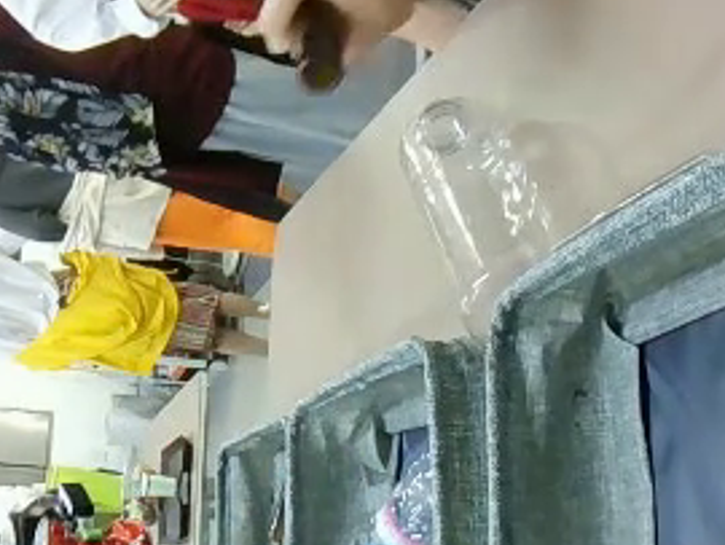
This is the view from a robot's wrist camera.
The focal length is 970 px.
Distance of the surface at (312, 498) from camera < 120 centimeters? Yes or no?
Yes
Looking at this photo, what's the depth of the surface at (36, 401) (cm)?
531.1 centimeters
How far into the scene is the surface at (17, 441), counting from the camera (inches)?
204.2 inches
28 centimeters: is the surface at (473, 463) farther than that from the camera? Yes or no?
Yes
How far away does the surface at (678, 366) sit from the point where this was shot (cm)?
48.7 centimeters
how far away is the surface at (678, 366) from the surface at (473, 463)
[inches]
5.7 inches
